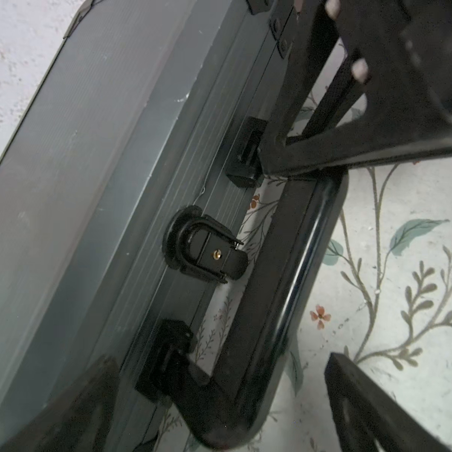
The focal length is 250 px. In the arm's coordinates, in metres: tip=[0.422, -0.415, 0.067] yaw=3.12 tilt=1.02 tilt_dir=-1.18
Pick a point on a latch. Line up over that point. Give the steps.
Latch: at (210, 251)
Where the gripper would land: (284, 359)
Offset right in the picture: about -0.015 m
Offset up in the picture: about 0.048 m
Picture right, in the arm's axes = (cos(yaw), sin(yaw)) = (cos(3.12), sin(3.12)) = (-1.000, 0.022)
Picture up, in the arm's axes = (-sin(yaw), cos(yaw)) = (-0.022, -1.000)
Move = offset right * picture right + offset up * picture up = -0.015 * (-1.000, 0.022) + 0.048 * (-0.022, -1.000) = (0.014, -0.048) m
Target = tip + move = (0.422, -0.415) + (0.014, -0.048) = (0.436, -0.463) m
Length of the move = sqrt(0.014^2 + (-0.048)^2) = 0.050 m
Lined up to begin with (within 0.02 m)? 0.050 >= 0.02, so no
